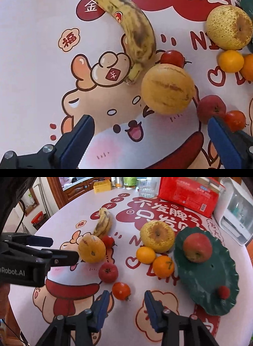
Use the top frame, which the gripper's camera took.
Along the camera's viewing axis, the yellow melon-like fruit at (168, 92) is 133 mm out.
The yellow melon-like fruit at (168, 92) is roughly 50 mm across.
Between the yellow melon-like fruit at (168, 92) and the banana at (132, 27), the distance is 89 mm.
